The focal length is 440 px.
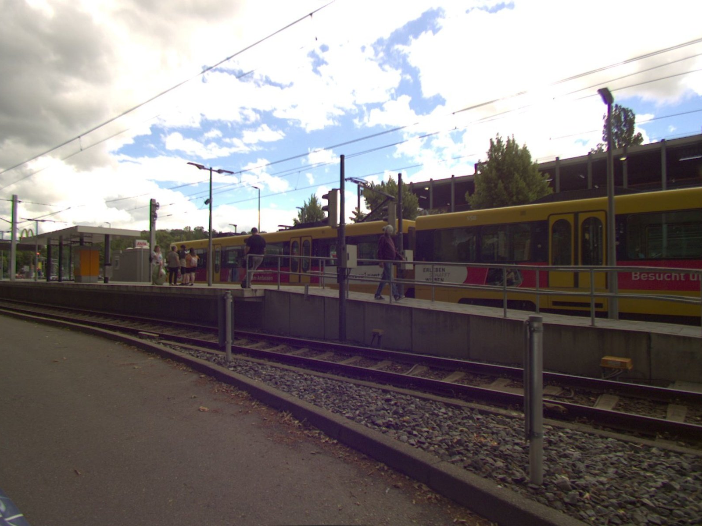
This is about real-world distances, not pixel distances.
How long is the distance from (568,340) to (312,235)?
43.5 feet

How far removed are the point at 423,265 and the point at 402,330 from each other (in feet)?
4.48

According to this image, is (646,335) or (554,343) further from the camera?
(554,343)

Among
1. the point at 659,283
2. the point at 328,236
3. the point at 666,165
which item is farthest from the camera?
the point at 666,165

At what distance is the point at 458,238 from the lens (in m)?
16.8

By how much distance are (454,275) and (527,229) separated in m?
3.27

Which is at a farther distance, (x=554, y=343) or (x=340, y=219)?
(x=340, y=219)

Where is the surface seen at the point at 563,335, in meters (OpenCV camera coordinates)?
(3.34, 1.10, 7.12)

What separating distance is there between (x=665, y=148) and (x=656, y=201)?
27600 millimetres

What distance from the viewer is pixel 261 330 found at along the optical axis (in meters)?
11.8

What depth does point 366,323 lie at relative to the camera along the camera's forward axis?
9.59 metres

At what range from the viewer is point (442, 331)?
846cm

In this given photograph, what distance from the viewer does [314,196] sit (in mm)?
44588

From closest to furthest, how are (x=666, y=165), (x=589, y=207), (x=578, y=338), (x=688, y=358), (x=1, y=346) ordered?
(x=688, y=358)
(x=578, y=338)
(x=1, y=346)
(x=589, y=207)
(x=666, y=165)

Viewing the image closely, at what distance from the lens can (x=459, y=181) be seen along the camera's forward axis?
43.3m

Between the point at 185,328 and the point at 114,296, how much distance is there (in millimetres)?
7852

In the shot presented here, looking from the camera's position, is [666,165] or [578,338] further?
[666,165]

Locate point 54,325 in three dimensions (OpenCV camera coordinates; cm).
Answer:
(-790, 162, 1122)

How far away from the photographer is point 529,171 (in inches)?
1191

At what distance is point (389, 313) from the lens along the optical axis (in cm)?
920

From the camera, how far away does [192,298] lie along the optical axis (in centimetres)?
1276

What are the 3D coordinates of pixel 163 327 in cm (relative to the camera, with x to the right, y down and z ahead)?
(-539, 180, 1231)

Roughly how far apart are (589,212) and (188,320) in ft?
40.3
